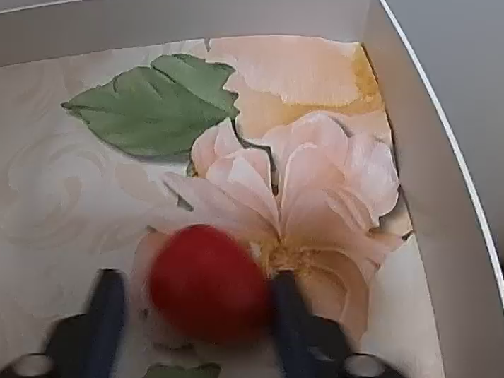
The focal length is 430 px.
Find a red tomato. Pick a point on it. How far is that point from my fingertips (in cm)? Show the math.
Where the fingertips would meet: at (197, 293), depth ~ 12.9 cm
Red tomato: at (210, 290), depth ~ 10.6 cm
Ahead = object depth - fingertip depth = 10.6 - 12.9 = -2.3 cm
Right of the fingertips ~ 0.3 cm
Down from the fingertips ~ -0.7 cm
Distance = sqrt(ahead**2 + right**2 + down**2) = sqrt((-2.3)**2 + 0.3**2 + (-0.7)**2) = 2.4 cm
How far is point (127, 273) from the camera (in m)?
0.133
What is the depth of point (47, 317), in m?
0.125
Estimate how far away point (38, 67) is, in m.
0.181
